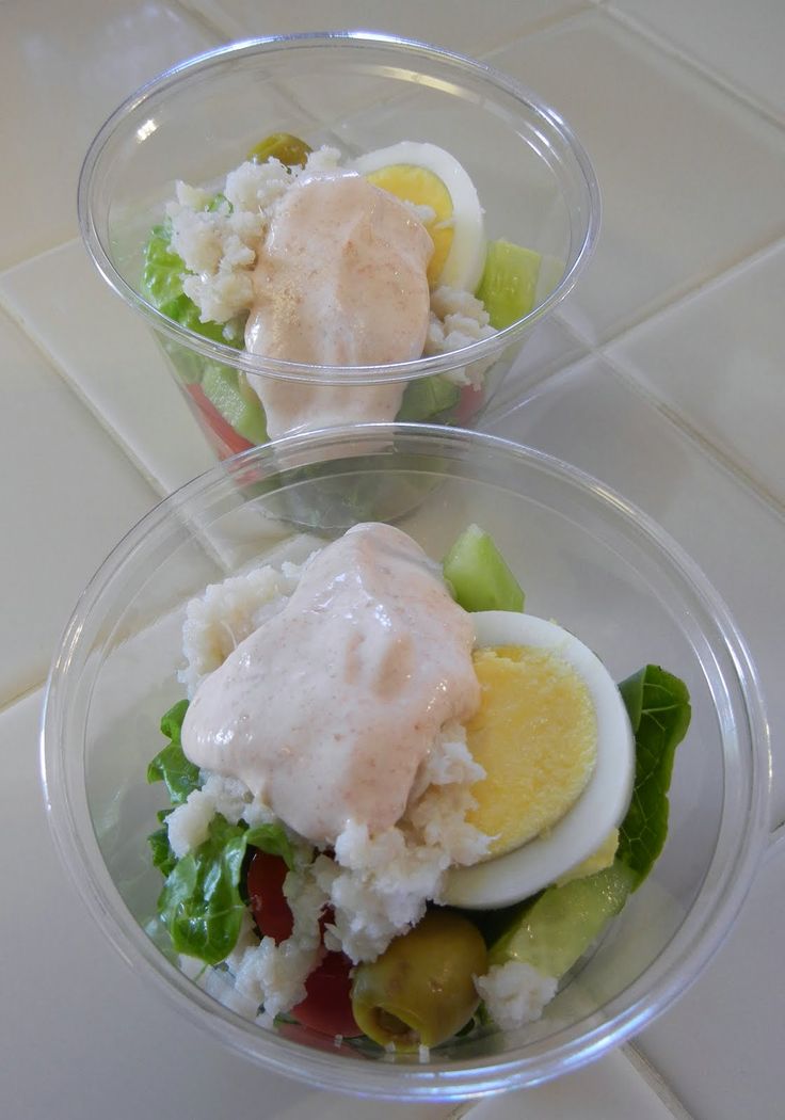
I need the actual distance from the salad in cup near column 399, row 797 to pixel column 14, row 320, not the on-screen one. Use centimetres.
15.2 centimetres
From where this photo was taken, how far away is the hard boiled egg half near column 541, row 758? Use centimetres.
Somewhere near 22.5 centimetres.
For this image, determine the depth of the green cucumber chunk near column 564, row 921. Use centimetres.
21.7 centimetres, roughly.
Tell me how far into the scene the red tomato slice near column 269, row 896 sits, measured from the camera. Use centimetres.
Around 21.7 centimetres.
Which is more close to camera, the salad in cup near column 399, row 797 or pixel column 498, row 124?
The salad in cup near column 399, row 797, by the look of it.
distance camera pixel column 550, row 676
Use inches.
The depth is 9.2 inches.
